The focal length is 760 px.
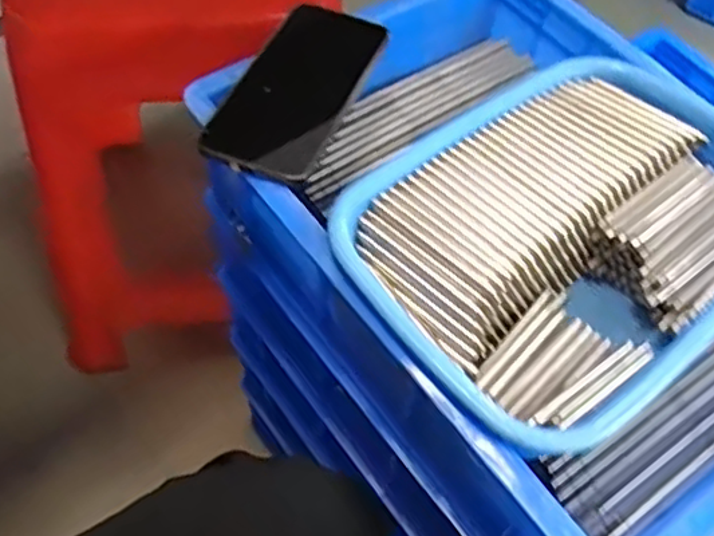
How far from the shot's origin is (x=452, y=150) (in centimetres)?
49.8

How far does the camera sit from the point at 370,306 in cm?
43.4

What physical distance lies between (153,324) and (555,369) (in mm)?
616

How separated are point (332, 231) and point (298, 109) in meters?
0.125

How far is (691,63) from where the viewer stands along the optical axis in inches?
35.01

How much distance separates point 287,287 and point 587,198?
8.34 inches

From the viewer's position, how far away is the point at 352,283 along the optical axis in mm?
439

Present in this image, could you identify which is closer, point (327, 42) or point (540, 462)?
point (540, 462)

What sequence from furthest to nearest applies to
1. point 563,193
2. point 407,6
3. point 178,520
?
point 407,6
point 563,193
point 178,520

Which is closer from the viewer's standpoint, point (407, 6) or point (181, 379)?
point (407, 6)

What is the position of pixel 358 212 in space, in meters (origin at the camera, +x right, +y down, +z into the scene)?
(0.001, -0.034, 0.458)

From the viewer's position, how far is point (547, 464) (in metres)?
0.434

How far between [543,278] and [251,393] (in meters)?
0.428

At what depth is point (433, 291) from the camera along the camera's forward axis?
455 mm

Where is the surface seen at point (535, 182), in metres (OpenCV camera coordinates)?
(0.117, -0.056, 0.494)

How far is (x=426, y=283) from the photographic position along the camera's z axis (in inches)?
17.98

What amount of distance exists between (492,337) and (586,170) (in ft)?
0.442

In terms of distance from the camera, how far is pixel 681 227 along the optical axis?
48.3cm

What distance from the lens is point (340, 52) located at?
1.715 ft

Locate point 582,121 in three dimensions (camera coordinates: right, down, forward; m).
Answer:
(0.157, -0.102, 0.525)

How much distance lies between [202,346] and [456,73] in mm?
491

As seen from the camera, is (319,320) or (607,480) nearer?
(607,480)

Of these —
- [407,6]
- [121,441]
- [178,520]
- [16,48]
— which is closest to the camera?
[178,520]
